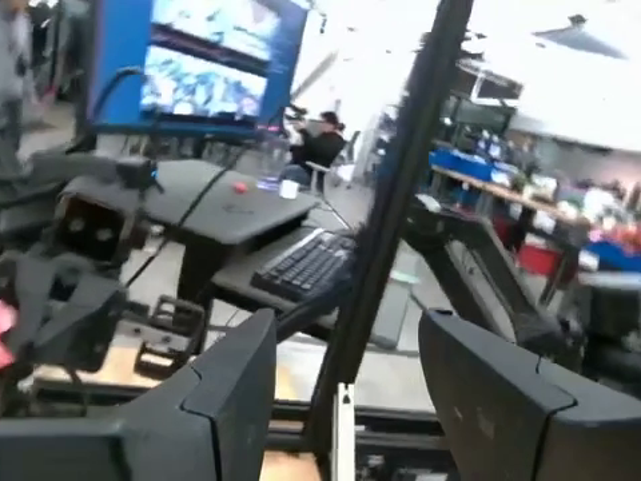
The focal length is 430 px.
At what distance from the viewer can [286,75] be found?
1.25 metres

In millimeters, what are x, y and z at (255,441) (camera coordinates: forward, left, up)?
(82, 12, -39)

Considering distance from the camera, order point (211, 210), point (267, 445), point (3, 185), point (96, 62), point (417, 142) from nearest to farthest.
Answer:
point (3, 185)
point (417, 142)
point (267, 445)
point (96, 62)
point (211, 210)

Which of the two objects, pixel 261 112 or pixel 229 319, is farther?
pixel 261 112

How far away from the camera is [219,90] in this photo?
103.0 cm

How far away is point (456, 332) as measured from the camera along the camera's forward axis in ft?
0.29

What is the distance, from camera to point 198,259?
799 mm

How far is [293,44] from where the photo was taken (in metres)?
1.23

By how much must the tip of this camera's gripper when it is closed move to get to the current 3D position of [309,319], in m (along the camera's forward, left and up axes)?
(0.359, 0.019, -0.066)

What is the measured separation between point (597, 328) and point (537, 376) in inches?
21.21

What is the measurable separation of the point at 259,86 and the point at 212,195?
359mm

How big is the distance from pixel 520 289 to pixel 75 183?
1.733 ft

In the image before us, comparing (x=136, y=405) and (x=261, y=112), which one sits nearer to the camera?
(x=136, y=405)

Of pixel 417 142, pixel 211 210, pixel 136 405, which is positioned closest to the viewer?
pixel 136 405

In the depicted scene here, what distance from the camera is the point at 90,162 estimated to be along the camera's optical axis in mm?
342

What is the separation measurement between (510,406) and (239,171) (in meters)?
1.28

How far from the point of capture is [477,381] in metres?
0.08

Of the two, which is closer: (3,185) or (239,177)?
(3,185)

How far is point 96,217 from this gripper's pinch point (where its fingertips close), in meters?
0.23

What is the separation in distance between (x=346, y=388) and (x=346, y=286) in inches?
5.05

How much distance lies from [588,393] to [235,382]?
0.05 m

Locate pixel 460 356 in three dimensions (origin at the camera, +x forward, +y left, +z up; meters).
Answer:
(0.084, -0.027, -0.022)

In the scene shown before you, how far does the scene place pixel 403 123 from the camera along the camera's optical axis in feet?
1.39

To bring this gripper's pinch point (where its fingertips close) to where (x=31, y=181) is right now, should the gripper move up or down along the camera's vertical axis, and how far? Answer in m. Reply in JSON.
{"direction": "up", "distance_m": 0.066}

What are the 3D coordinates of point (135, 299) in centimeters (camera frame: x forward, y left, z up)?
(28.5, 12.5, -4.0)

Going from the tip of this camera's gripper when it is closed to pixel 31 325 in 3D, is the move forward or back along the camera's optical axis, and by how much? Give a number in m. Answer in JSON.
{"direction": "forward", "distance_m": 0.101}

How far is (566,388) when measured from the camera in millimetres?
65
